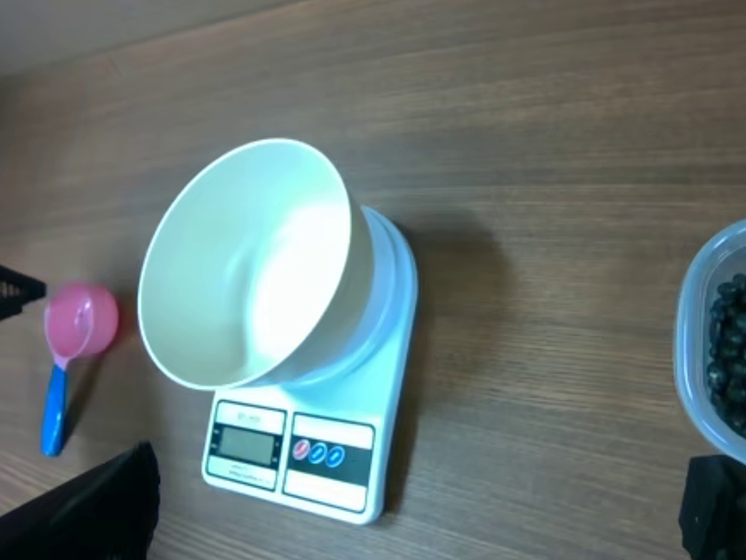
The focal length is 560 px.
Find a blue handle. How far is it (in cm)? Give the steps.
Position in the image: (59, 379)
Edge pixels: (50, 456), (57, 366)
Span in pixels = sqrt((57 - 50)**2 + (456 - 366)**2) = 90 px
Physical span ~ 8.0 cm
Distance from the camera = focal length * physical span / span in pixels = 560 * 8.0 / 90 = 49.8 cm
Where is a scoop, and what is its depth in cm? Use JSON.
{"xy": [81, 311], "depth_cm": 50.1}
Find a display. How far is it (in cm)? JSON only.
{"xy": [250, 447], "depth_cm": 40.0}
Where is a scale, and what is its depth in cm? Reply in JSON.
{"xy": [300, 433], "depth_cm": 38.3}
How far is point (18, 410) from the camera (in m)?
0.56
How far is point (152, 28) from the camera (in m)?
0.68
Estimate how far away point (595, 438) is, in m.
0.33
